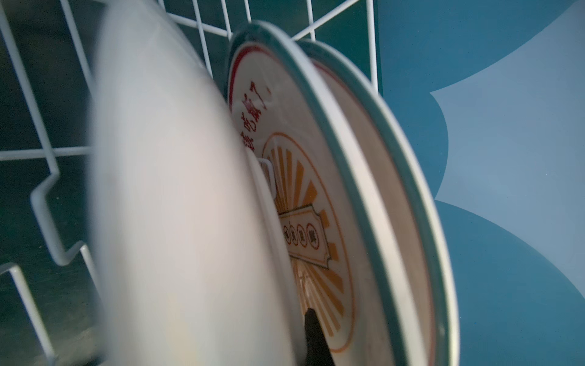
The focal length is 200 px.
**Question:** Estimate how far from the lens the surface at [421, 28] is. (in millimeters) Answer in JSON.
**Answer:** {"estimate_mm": 396}

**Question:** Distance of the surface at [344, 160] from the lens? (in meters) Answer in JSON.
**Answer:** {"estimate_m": 0.060}

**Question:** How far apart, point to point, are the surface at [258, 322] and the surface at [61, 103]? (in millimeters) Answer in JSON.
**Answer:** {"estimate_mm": 163}

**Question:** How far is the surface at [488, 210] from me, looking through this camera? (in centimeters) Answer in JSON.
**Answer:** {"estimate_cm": 41.5}

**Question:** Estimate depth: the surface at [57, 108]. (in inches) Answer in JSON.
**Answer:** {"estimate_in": 4.7}

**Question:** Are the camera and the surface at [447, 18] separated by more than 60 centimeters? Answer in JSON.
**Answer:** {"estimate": false}

